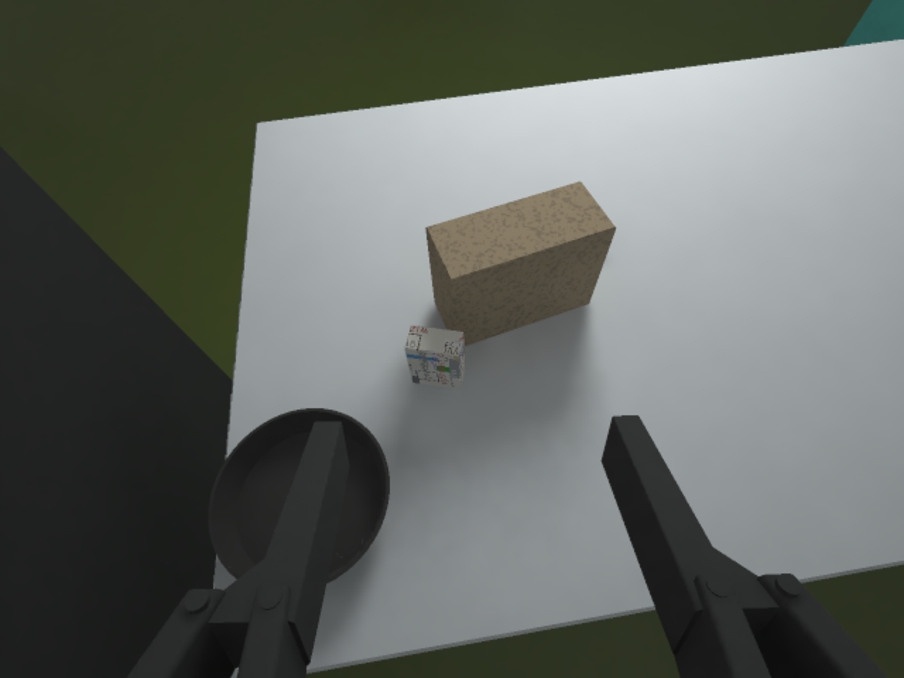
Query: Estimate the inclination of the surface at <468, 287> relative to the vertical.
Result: 0°.
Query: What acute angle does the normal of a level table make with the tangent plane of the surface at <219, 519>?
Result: 16°.
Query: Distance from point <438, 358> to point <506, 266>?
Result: 3.0 in.
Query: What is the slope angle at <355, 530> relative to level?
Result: 0°.
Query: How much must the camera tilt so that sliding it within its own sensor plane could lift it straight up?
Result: 59°.
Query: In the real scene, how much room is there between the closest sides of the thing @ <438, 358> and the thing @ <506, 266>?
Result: 0.6 in.
